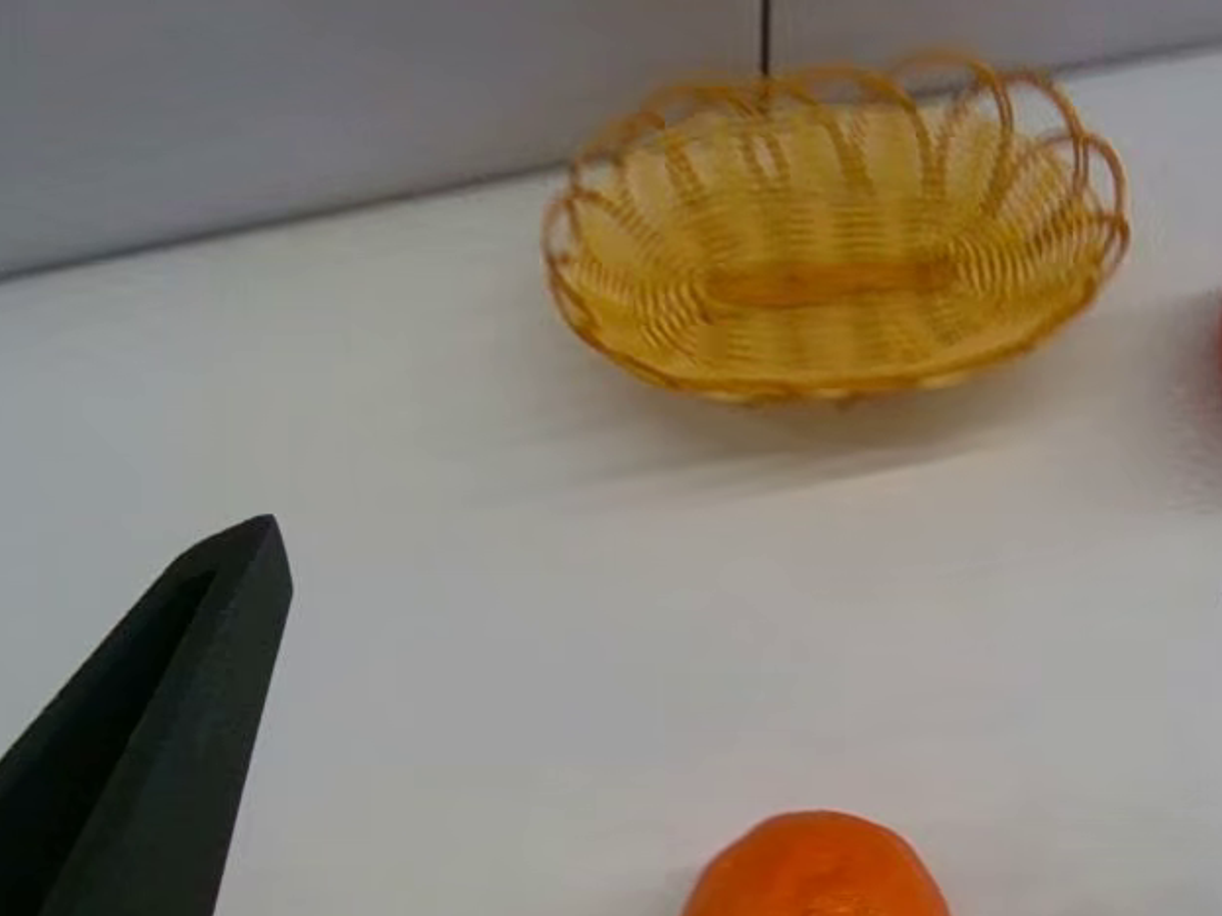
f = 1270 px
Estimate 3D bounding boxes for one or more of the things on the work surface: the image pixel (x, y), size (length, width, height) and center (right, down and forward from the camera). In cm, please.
yellow wicker basket: [828, 234]; [20.1, 11.9, 4.8]; [8.4, -6.8, 43.6] cm

